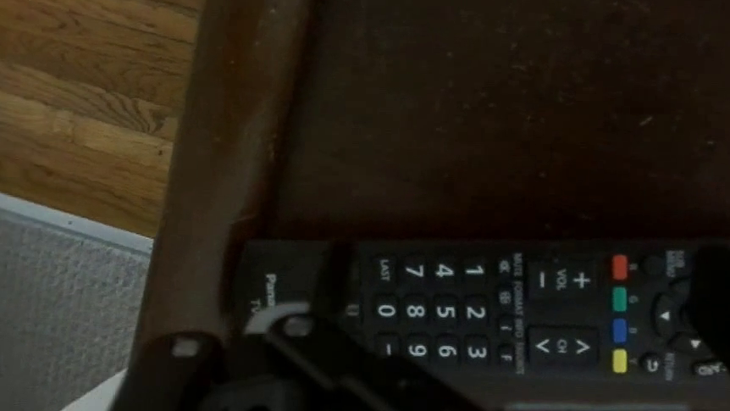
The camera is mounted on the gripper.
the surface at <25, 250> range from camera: 44.1 inches
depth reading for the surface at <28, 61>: 42.4 inches
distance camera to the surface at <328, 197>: 9.8 inches
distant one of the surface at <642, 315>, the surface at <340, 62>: the surface at <340, 62>
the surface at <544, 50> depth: 8.6 inches
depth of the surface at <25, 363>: 45.6 inches
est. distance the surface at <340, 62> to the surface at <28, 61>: 40.2 inches
